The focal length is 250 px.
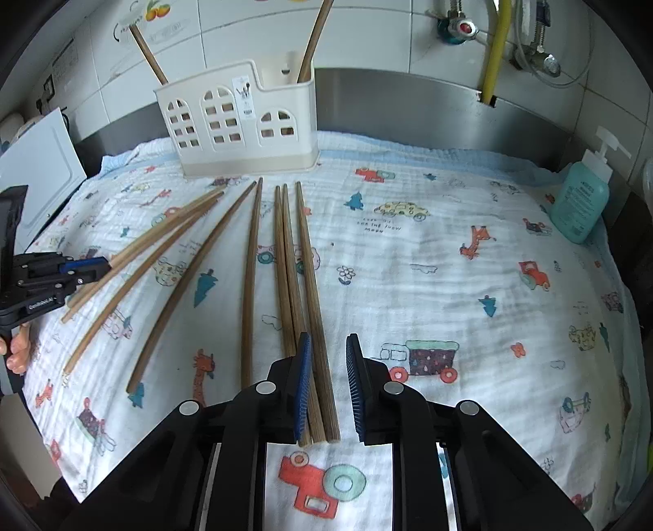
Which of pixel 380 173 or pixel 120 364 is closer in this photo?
pixel 120 364

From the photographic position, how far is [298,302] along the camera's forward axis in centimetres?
16.5

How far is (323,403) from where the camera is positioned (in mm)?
125

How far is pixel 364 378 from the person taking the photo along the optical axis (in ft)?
0.27

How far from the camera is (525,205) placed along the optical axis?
9.34 inches

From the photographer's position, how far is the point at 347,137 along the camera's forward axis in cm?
32.4

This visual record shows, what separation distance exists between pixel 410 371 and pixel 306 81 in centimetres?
27.4

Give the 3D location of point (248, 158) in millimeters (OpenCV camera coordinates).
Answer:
(-90, -140, 262)

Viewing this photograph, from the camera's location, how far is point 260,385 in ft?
0.25

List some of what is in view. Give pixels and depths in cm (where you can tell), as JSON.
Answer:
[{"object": "holder", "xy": [236, 135], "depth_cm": 23.8}, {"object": "white board", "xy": [36, 184]}, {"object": "teal soap bottle", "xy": [579, 204]}]

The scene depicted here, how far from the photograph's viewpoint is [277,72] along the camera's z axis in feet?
0.72

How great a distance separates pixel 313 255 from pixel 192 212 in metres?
0.15

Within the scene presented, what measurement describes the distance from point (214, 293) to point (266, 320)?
48 millimetres

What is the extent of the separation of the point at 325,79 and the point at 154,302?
352mm

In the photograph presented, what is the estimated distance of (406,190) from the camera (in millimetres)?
246

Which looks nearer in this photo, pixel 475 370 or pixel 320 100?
pixel 475 370

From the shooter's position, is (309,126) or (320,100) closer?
(309,126)

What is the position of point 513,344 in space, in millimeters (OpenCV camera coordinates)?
(131, 46, 134)
